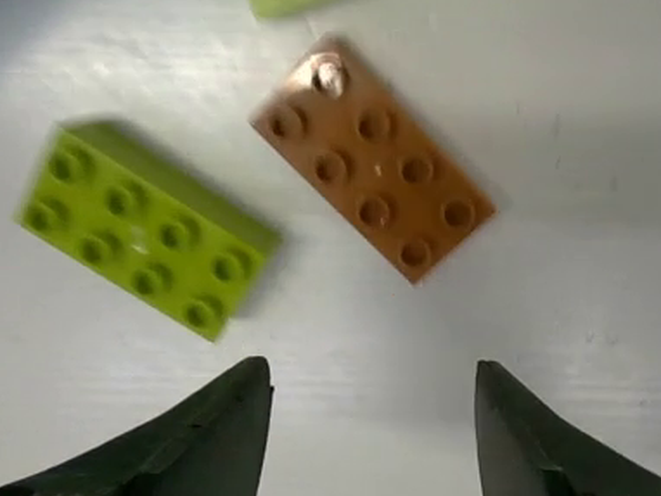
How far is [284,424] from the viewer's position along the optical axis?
220 millimetres

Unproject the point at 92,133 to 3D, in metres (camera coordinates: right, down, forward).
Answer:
(-0.063, -0.030, 0.190)

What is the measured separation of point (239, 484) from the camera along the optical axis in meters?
0.124

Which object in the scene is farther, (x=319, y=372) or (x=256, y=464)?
(x=319, y=372)

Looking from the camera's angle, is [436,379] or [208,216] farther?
[436,379]

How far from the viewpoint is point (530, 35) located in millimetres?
175

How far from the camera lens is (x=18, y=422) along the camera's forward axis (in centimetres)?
23.5

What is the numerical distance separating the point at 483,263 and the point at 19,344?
15.0 cm

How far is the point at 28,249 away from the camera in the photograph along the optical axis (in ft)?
0.709

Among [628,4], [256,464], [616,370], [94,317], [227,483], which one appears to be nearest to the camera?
[227,483]

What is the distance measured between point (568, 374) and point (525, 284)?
0.032m

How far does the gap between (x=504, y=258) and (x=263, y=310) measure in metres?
0.074

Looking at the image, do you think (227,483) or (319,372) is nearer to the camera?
(227,483)

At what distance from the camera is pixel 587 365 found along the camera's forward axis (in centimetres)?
19.8

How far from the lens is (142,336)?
0.219 m

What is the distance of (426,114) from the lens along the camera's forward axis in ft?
0.609

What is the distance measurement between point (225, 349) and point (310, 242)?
0.045m

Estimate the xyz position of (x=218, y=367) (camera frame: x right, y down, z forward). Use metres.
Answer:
(-0.035, 0.038, 0.218)

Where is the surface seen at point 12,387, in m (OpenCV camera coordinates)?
(-0.105, 0.047, 0.232)

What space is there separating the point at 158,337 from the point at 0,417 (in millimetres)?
67

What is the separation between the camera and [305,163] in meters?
0.184

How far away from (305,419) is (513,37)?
0.130 meters

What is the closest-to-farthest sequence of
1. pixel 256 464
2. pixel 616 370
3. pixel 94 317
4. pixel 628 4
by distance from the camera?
1. pixel 256 464
2. pixel 628 4
3. pixel 616 370
4. pixel 94 317
